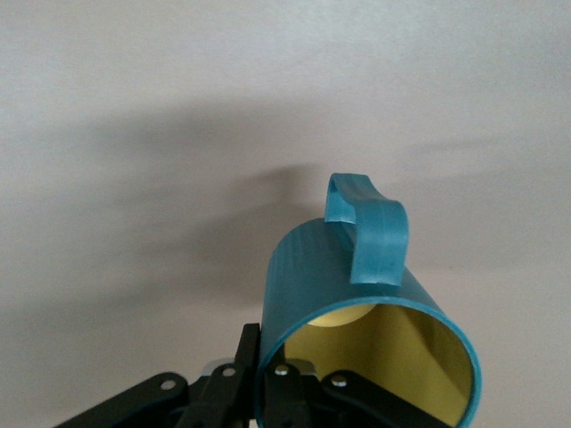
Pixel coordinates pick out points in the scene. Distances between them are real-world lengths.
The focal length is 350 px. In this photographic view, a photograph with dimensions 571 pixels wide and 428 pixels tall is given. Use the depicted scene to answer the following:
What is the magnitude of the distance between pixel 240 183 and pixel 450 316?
0.708 ft

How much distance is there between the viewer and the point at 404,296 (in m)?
0.110

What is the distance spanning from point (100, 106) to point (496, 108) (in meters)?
0.270

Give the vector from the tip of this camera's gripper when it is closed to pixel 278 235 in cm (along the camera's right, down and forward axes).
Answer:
(0.4, -4.4, 10.6)

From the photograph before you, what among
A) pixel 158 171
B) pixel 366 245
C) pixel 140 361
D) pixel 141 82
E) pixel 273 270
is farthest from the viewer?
pixel 140 361

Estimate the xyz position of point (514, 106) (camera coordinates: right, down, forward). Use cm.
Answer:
(15.5, -7.5, 23.4)

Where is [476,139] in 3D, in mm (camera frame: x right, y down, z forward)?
(134, -54, 243)

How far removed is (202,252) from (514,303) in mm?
270

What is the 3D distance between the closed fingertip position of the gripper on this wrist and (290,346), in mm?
26

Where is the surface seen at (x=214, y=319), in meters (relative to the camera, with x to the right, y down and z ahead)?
(-0.064, 0.091, 0.301)

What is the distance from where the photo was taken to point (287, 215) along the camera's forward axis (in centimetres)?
26.4

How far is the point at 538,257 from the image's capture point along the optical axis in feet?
0.917

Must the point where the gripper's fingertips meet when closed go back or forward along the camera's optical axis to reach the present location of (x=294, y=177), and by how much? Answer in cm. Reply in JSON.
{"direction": "forward", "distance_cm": 8.9}

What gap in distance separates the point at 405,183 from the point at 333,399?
0.185 metres

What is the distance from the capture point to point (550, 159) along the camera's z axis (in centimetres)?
24.8

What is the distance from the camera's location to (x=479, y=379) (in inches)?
4.77

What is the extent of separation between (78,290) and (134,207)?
96 millimetres

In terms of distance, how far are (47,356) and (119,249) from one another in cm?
14.2

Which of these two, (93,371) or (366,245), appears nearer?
(366,245)

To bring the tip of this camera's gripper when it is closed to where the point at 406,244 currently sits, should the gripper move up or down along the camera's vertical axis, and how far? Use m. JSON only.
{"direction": "up", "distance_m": 0.050}

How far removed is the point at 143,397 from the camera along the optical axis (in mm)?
102

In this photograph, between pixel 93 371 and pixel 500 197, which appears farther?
pixel 93 371

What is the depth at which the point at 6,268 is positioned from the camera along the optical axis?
28.0 centimetres

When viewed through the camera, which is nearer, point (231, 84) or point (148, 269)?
point (231, 84)

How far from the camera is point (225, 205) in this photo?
0.260 metres

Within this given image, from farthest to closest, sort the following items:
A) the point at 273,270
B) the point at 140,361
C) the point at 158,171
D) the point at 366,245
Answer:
1. the point at 140,361
2. the point at 158,171
3. the point at 273,270
4. the point at 366,245

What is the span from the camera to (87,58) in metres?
0.220
